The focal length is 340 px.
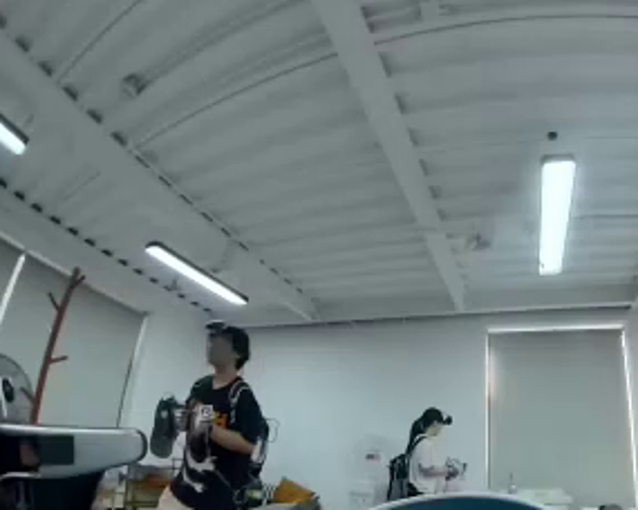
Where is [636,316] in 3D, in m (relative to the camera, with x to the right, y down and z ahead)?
(4.019, 0.611, 3.036)

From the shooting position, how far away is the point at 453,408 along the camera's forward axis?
3.829 m

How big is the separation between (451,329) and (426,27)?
3714 millimetres

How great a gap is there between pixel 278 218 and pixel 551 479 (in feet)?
14.540

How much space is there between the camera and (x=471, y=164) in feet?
8.195

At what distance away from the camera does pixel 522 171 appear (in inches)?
93.41

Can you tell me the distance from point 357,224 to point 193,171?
161.9cm

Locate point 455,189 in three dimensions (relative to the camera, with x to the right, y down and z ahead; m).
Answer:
(1.111, -0.599, 2.753)

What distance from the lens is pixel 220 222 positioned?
3957 millimetres

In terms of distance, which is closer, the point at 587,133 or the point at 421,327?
the point at 587,133

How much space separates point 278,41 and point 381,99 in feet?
2.425

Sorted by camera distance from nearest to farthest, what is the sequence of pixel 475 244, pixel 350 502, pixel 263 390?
pixel 475 244 < pixel 350 502 < pixel 263 390

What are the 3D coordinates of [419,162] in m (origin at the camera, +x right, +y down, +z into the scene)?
(0.748, -0.753, 2.627)

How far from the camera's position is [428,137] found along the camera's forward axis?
2427 mm

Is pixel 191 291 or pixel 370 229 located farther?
pixel 191 291

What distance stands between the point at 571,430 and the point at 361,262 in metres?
3.413

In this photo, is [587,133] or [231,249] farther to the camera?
[231,249]

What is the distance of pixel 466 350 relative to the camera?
162.24 inches

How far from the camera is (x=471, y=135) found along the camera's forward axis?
2292 mm

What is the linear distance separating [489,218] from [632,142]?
4.606 feet

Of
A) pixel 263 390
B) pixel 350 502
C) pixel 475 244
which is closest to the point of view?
pixel 475 244

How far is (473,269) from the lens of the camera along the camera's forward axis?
371.0 centimetres

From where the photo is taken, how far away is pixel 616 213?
7.537ft
